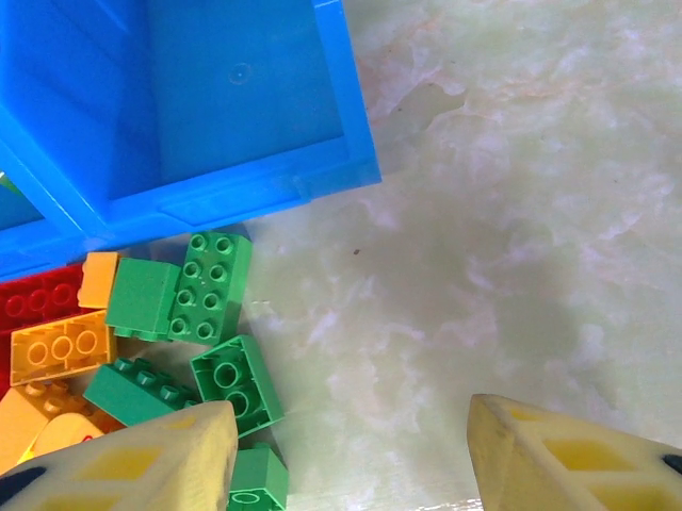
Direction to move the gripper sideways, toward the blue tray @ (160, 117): left.
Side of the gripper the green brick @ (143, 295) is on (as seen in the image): left
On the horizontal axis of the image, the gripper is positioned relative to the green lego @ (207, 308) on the right.
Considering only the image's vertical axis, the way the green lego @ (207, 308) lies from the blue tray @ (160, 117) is down.
